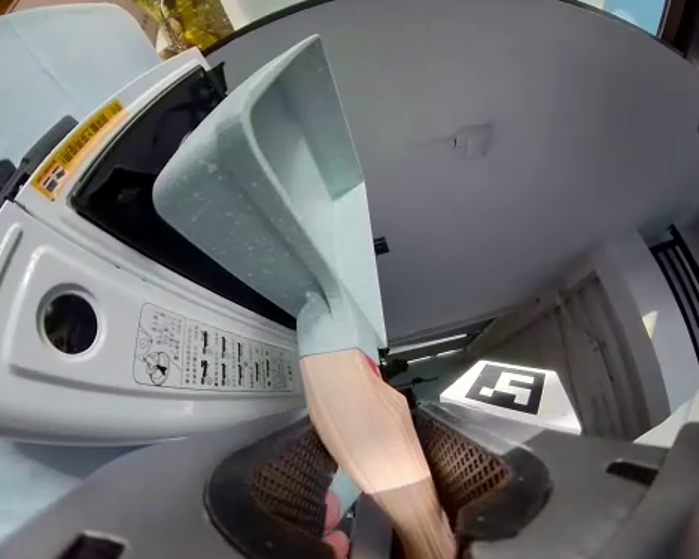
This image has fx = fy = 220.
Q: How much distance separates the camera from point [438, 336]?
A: 132.9 inches
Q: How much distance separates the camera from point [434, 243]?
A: 35.2 inches
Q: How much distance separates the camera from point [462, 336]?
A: 145.9 inches
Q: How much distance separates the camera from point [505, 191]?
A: 26.0 inches
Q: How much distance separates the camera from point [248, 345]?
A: 6.1 inches
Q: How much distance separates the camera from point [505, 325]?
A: 106.6 inches
